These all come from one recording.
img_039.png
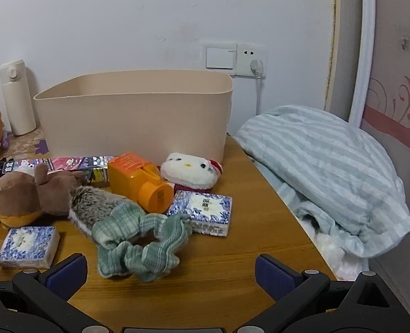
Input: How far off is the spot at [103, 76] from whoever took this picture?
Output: Around 47.9 centimetres.
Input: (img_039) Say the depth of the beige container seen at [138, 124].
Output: Around 32.1 centimetres.
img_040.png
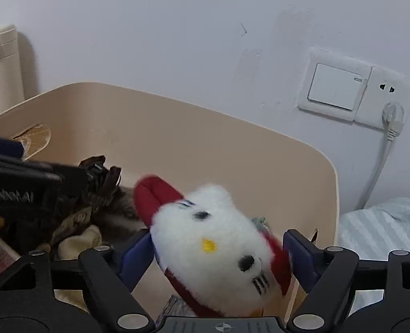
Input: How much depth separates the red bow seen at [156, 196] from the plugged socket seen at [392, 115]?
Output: Around 21.3 centimetres.
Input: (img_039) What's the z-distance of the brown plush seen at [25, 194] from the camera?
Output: Around 22.0 centimetres.
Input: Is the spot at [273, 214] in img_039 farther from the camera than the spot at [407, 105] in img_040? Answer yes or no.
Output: No.
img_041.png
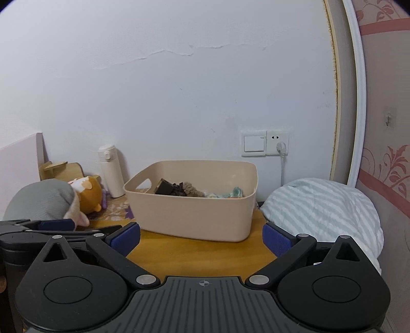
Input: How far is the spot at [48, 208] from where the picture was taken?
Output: Around 33.3 centimetres.
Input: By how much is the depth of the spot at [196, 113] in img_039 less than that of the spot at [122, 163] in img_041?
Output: 32.2 centimetres.
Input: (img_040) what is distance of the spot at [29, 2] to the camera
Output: Around 33.9 centimetres.
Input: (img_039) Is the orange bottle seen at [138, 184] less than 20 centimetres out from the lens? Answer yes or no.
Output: No.
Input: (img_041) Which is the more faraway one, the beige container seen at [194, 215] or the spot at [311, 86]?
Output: The spot at [311, 86].
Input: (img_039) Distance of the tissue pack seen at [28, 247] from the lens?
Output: Around 20.5 centimetres.
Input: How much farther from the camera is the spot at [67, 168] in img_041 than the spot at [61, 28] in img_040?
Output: 21.1 centimetres.
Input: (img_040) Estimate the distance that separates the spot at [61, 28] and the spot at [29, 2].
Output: Around 7.4 centimetres.
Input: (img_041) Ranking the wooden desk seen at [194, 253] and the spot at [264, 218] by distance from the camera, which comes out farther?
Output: The spot at [264, 218].
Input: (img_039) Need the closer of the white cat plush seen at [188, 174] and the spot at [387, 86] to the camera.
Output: The white cat plush seen at [188, 174].
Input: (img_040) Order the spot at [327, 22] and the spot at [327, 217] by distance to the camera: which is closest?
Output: The spot at [327, 217].
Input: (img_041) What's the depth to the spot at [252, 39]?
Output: Around 47.4 centimetres.
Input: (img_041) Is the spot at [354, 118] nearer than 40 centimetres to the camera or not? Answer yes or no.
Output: No.
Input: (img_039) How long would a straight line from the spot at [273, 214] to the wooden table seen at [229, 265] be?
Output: Around 9.8 centimetres.
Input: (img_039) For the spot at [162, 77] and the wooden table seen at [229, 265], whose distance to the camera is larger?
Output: The spot at [162, 77].
